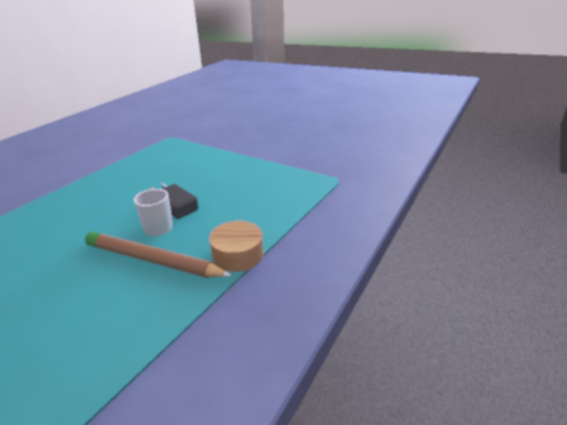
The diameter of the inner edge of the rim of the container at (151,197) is 28mm.
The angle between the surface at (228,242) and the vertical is 90 deg.
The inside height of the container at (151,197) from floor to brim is 26mm.
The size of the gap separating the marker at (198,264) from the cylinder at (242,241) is 5mm.
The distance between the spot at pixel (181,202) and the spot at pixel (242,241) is 96mm.
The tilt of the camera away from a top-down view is 57 deg.
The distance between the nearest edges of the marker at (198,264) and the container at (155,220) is 22mm.
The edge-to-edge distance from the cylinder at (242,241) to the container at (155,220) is 55mm.
